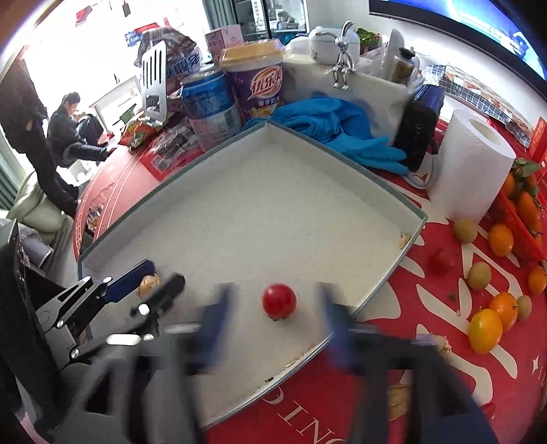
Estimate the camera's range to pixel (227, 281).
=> 16.9 centimeters
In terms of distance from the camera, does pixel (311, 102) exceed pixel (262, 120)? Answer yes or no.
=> no
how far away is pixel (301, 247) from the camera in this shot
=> 17.9 centimeters
